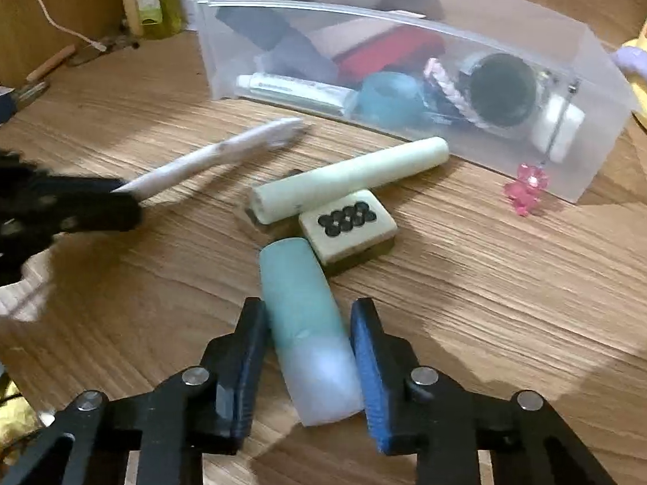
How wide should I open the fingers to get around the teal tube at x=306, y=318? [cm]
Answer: 2.3 cm.
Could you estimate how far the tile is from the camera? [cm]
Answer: 14.0 cm.
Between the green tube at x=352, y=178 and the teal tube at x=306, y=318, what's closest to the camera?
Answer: The teal tube.
